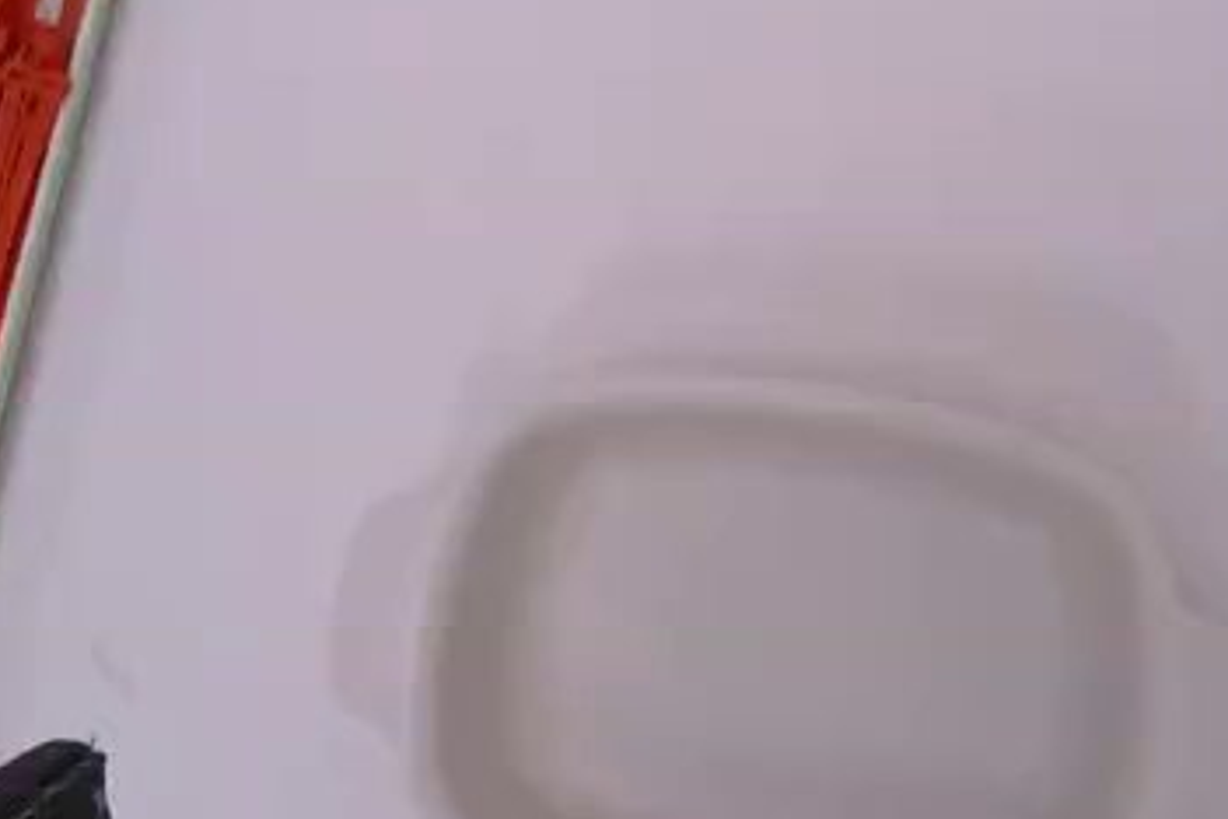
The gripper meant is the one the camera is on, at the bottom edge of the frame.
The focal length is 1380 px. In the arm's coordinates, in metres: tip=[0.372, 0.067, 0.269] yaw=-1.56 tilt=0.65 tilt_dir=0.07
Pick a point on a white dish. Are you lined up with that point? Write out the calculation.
White dish: pixel (813, 659)
Where the gripper would land if it went straight down: (828, 632)
Error right in the image ≈ -0.004 m
Error up in the image ≈ -0.007 m
Image right, in the arm's axes = (cos(yaw), sin(yaw)) = (cos(-1.56), sin(-1.56)) = (0.011, -1.000)
Image up, in the arm's axes = (-sin(yaw), cos(yaw)) = (1.000, 0.011)
Move = error right · image right + error up · image up = -0.004 · (0.011, -1.000) + (-0.007) · (1.000, 0.011) = (-0.007, 0.004) m
Goal = tip + move = (0.372, 0.067) + (-0.007, 0.004) = (0.365, 0.071) m
Length of the move = √((-0.007)² + 0.004²) = 0.008 m
Lined up (within 0.02 m)? 0.008 < 0.02, so yes
